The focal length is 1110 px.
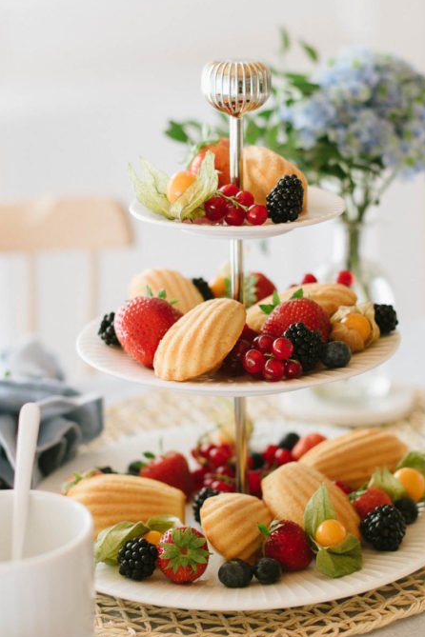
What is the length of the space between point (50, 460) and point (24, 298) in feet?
6.37

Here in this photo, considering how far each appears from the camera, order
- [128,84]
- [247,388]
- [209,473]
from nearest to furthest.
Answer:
[247,388]
[209,473]
[128,84]

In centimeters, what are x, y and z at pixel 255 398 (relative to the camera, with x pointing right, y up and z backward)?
(5, -10, -137)

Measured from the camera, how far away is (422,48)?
10.2ft

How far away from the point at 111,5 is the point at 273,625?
227 centimetres

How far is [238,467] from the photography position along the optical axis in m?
1.04

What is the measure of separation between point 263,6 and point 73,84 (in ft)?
1.80

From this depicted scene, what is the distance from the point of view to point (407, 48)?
10.1 ft

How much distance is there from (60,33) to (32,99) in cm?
18

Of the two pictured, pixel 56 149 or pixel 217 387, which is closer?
pixel 217 387

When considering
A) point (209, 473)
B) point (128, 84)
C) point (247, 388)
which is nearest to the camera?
point (247, 388)

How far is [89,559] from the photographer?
2.39ft

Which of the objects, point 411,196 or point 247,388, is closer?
point 247,388

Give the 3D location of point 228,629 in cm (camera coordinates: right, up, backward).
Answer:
(1, -24, -87)

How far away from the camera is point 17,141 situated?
2948 millimetres

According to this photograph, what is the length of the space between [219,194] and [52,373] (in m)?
0.49

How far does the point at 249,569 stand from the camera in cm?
90

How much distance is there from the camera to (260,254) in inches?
118

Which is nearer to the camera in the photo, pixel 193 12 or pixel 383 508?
pixel 383 508

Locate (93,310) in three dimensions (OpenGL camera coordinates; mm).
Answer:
(-185, 12, -1744)

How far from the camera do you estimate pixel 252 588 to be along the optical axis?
0.90m

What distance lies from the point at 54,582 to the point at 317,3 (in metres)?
2.53

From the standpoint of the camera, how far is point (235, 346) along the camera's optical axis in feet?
3.07
